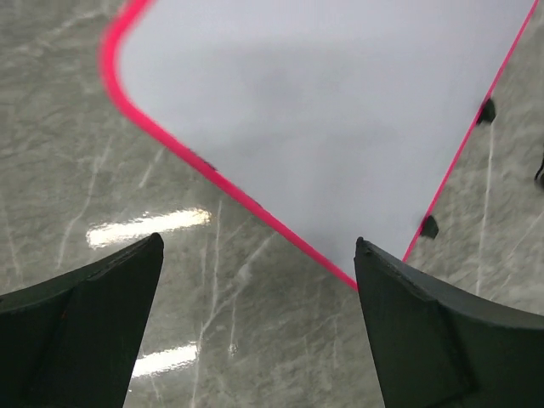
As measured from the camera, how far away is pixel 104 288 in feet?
0.320

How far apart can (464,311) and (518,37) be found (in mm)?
473

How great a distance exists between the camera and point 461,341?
0.067 meters

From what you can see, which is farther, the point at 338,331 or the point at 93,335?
the point at 338,331

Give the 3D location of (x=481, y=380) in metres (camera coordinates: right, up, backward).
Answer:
(0.041, -0.034, -0.064)

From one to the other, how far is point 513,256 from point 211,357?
346mm

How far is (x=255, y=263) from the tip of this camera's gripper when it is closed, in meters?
0.184

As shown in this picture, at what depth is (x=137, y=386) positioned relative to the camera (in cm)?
30.3

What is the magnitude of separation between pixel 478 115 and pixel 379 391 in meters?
0.325

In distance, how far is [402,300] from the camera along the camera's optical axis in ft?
0.316

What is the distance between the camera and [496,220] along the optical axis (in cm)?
37.2

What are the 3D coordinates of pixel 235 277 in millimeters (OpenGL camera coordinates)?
(-35, -70, -325)

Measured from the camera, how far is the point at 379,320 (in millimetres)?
116

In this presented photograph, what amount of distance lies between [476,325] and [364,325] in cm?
29.8

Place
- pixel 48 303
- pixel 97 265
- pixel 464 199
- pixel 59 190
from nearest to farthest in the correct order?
pixel 48 303
pixel 97 265
pixel 59 190
pixel 464 199

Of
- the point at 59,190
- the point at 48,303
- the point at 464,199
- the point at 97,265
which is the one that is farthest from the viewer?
the point at 464,199

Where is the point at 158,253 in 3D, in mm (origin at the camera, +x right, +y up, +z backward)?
(-49, -21, -144)

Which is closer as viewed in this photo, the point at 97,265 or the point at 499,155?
the point at 97,265

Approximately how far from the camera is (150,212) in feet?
1.050

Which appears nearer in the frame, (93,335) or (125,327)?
(93,335)

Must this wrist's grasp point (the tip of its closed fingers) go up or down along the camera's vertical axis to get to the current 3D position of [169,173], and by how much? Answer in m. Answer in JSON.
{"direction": "up", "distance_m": 0.049}

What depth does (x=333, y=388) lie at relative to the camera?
1.075 ft

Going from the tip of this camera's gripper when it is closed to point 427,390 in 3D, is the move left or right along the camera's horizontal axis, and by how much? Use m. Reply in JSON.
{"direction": "right", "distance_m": 0.045}

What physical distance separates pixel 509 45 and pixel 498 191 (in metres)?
0.179

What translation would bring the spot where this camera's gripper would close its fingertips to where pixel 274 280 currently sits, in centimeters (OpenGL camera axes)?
(1.0, -5.6, -18.1)

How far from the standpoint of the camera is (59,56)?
32.3 centimetres
